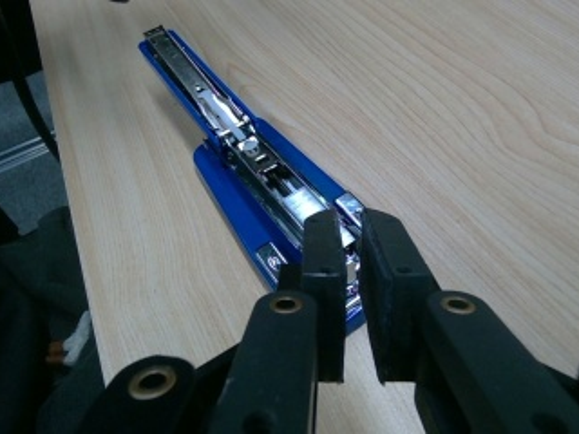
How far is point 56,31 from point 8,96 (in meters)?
1.412

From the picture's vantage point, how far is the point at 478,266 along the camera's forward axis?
0.553ft

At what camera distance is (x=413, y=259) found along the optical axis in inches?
3.02

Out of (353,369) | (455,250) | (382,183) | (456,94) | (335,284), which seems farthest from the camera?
(456,94)

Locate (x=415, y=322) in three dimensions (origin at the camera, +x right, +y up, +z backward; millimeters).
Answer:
(24, -20, -73)

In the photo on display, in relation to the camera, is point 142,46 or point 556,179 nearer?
point 556,179

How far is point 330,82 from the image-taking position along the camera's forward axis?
0.260m

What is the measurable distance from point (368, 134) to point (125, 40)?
233 mm

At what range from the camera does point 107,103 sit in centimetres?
28.7

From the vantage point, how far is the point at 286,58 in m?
0.284

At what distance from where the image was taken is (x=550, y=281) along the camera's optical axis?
159 mm

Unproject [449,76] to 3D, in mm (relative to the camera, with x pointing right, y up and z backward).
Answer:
(103, 90, -244)

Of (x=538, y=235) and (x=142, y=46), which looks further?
(x=142, y=46)

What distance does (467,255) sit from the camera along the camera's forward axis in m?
0.173

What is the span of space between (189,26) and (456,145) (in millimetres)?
245

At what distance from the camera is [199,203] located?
0.218 meters

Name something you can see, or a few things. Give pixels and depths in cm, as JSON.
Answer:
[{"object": "stapler", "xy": [241, 154], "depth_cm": 19.2}]

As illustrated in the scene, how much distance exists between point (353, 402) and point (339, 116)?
161mm
